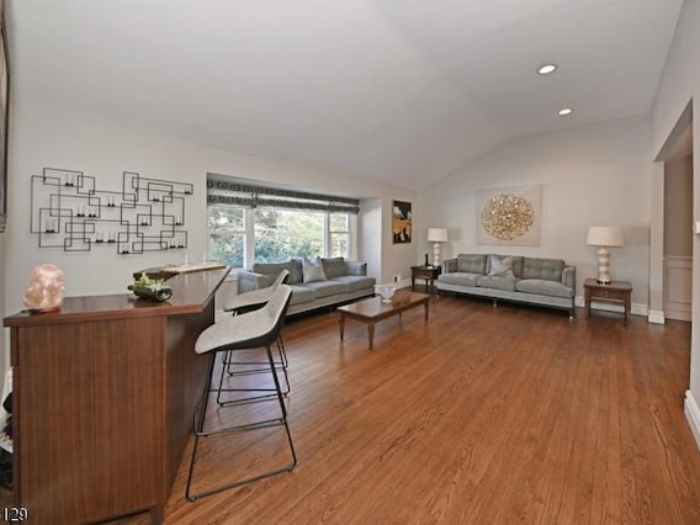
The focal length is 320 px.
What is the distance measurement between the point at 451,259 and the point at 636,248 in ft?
9.56

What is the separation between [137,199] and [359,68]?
2654mm

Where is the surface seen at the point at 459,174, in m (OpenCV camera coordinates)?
(2.34, -1.88, 6.85)

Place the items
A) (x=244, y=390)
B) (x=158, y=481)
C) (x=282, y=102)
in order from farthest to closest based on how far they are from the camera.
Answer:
(x=282, y=102)
(x=244, y=390)
(x=158, y=481)

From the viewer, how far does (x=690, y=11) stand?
2270mm

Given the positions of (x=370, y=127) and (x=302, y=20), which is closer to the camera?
(x=302, y=20)

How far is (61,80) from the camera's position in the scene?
8.66 feet

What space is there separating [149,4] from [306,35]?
111cm

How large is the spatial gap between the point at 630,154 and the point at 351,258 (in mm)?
4975

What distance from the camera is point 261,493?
1544mm

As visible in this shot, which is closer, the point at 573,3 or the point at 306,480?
the point at 306,480

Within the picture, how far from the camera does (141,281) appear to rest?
4.89 ft

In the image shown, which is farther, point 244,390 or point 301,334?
point 301,334

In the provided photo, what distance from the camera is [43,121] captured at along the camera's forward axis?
287cm

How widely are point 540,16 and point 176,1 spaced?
112 inches

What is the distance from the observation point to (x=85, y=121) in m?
3.06

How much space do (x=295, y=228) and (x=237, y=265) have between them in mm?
1311

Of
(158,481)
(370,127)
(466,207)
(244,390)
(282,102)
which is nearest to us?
(158,481)

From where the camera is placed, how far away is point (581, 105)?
449cm

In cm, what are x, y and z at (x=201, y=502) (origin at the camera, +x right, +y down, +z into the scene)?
(-68, 111, 150)

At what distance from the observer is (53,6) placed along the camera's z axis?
2150 mm

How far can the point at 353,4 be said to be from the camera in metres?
2.48

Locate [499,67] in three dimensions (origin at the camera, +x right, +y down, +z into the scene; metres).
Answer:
(1.63, -2.12, 3.48)
